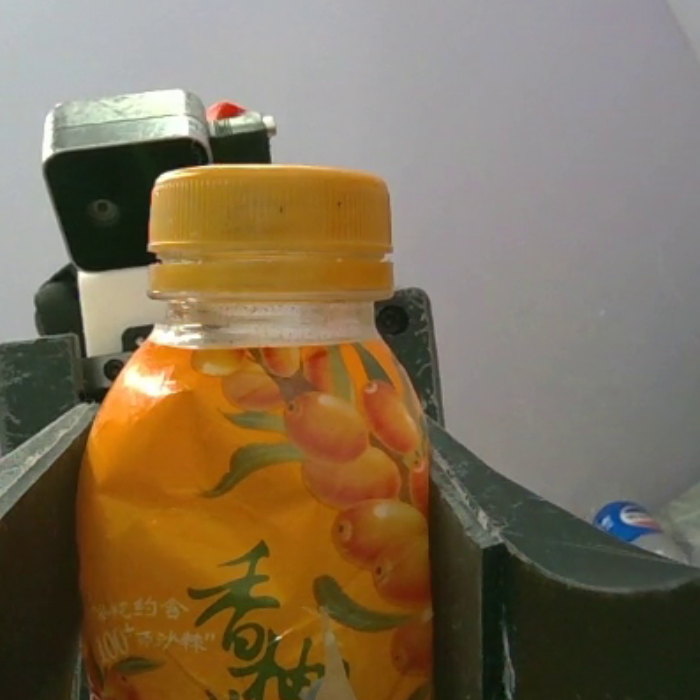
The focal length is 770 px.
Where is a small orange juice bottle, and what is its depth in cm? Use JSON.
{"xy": [254, 468], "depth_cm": 10.1}
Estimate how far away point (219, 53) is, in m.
0.766
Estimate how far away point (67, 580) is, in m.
0.084
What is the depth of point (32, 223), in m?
0.758
